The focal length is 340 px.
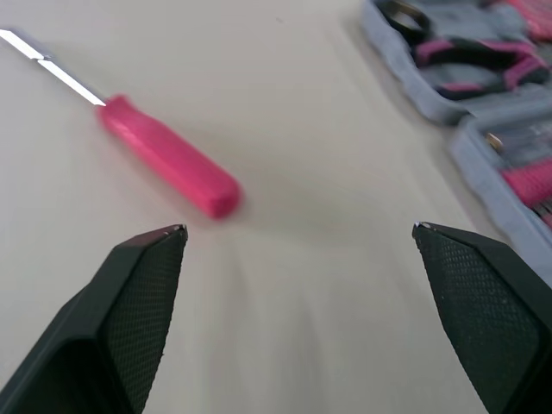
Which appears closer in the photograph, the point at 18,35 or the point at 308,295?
the point at 308,295

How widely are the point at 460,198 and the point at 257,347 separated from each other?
145mm

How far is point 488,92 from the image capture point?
0.226 metres

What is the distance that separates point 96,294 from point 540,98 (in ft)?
0.938

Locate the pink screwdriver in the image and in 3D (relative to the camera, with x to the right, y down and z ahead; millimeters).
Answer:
(168,155), at (-49, -25, 162)

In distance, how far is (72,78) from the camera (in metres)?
0.196

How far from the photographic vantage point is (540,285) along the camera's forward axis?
6.2 cm

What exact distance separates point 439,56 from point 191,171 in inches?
7.77

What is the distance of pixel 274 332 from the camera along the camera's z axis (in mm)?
147

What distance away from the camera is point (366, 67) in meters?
0.244

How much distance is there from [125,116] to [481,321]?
16.9 cm

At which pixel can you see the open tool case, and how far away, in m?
(413, 81), 0.224 m

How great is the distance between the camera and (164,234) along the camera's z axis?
88 millimetres

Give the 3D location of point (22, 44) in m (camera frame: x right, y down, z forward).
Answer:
(-0.149, -0.099, 0.204)

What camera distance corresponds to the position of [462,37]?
0.837 feet

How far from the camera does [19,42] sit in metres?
0.205

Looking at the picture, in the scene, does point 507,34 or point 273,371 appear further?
point 507,34

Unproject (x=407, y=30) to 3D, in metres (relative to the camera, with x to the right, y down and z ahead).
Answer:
(0.100, -0.129, 0.241)

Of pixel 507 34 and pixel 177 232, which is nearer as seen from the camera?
pixel 177 232
